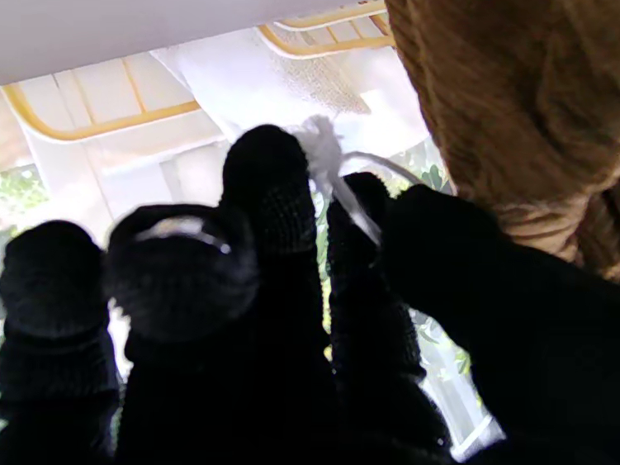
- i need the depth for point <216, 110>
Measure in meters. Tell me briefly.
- Point <216, 110> lies at roughly 0.479m from the camera.
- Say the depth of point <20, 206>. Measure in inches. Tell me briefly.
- Point <20, 206> lies at roughly 14.9in from the camera.
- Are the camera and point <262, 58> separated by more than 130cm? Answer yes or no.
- no
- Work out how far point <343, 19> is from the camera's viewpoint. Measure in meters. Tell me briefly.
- Seen from the camera, point <343, 19> lies at a depth of 0.570m.
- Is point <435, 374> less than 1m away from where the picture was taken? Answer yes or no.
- yes
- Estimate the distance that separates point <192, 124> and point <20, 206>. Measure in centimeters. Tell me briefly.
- The straight-line distance between point <192, 124> and point <20, 206> is 19.0cm.
